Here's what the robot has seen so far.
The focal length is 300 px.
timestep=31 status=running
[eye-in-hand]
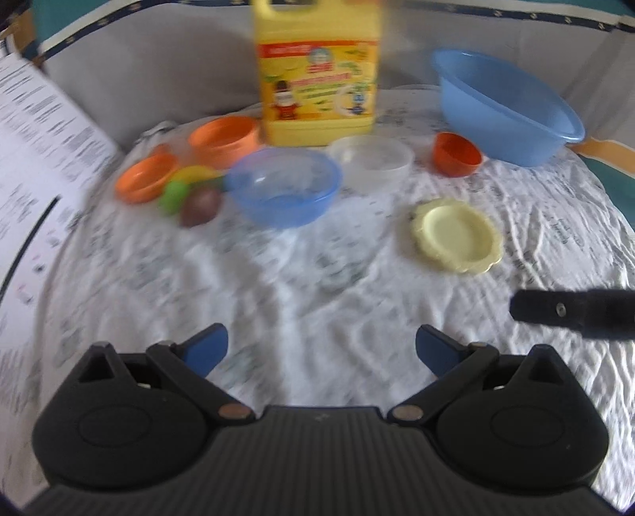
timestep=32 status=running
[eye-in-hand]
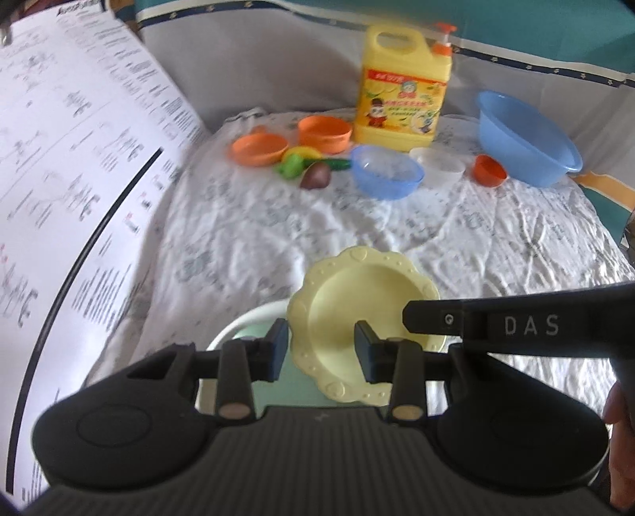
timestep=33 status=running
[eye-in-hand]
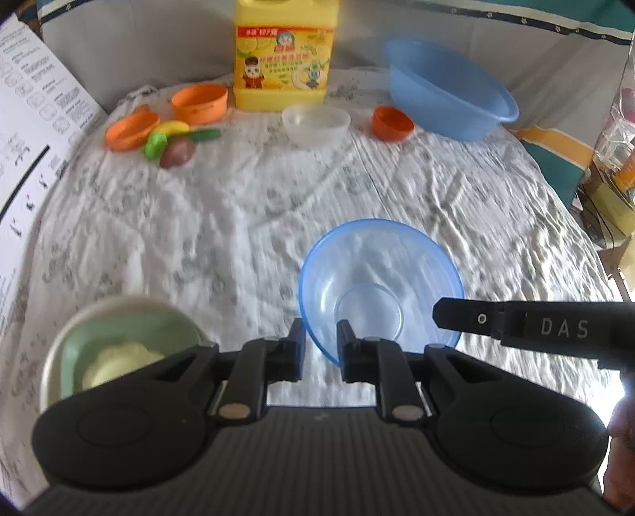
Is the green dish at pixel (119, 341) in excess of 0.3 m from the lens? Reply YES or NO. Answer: NO
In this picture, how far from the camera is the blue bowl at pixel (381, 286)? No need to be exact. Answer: 0.18 m
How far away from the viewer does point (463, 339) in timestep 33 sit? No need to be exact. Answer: 0.25 m
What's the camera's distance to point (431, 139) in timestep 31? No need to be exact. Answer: 0.38 m
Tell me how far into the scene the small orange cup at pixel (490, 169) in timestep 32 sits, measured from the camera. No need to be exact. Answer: 0.47 m
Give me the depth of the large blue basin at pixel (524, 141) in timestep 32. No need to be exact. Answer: 0.40 m
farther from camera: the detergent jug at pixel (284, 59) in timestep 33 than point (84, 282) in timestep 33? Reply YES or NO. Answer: YES
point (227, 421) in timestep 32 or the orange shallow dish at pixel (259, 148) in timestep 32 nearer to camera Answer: point (227, 421) in timestep 32
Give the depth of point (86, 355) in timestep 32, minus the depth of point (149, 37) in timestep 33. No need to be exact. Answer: -0.16 m
